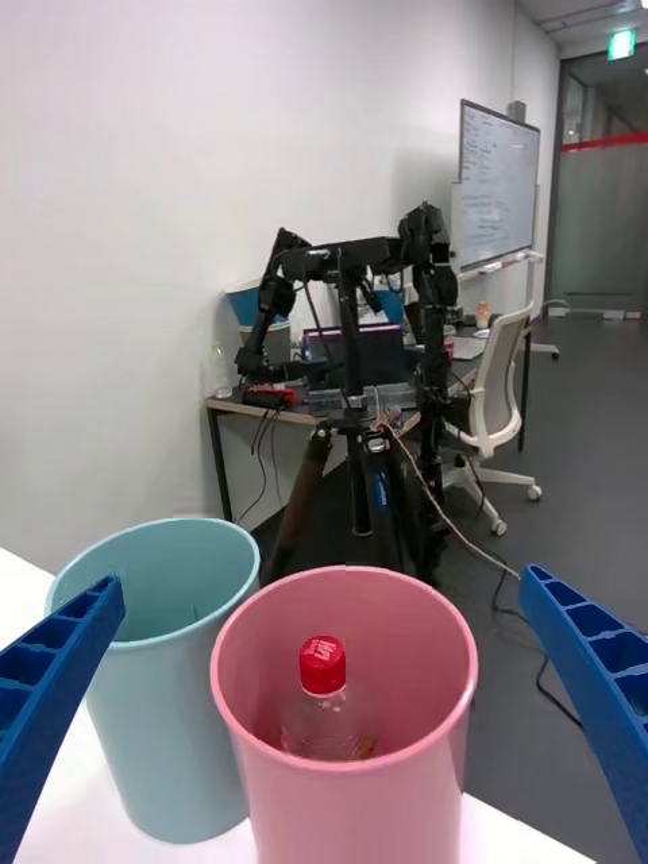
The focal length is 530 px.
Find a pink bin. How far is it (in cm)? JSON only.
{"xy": [343, 775], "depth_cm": 25.7}
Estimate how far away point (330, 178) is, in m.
2.433
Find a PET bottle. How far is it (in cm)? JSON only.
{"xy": [320, 709], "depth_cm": 34.3}
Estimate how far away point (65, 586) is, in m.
0.423
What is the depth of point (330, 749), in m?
0.340
